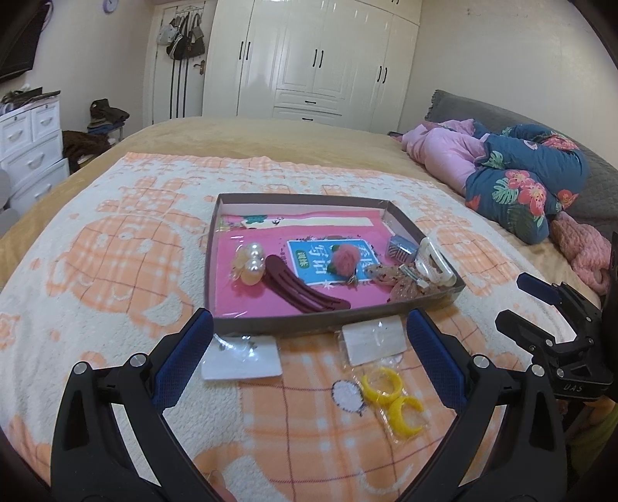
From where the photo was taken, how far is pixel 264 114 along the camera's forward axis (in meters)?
2.297

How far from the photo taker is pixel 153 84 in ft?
6.760

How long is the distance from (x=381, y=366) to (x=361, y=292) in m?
0.098

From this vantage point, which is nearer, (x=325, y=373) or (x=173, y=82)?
(x=325, y=373)

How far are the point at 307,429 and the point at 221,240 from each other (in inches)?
9.82

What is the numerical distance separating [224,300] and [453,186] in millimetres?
885

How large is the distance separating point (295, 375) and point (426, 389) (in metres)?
0.125

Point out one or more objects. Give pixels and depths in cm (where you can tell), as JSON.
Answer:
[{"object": "clear packet", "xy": [249, 263]}, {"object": "clear bag", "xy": [390, 398]}, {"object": "speckled pink clip", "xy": [398, 280], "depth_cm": 27.1}, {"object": "long maroon hair clip", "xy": [305, 290], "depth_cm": 25.2}, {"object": "orange-and-white patterned towel", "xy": [97, 263]}, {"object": "small blue box", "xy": [402, 247], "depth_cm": 31.3}]

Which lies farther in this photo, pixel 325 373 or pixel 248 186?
pixel 248 186

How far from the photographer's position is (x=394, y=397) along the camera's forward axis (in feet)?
0.517

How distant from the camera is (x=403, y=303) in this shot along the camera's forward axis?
0.221 m

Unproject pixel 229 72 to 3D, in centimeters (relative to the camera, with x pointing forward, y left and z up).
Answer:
(191.2, 83.0, 182.6)

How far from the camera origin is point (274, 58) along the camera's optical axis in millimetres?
1917

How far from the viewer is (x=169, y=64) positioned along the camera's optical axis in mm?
1966

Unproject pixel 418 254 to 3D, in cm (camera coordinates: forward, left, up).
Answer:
(31.0, -15.5, -1.2)

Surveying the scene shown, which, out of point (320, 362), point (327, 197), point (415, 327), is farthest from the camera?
point (327, 197)

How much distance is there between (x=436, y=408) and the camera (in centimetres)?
15.5

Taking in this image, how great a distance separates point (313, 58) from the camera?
199.0 centimetres
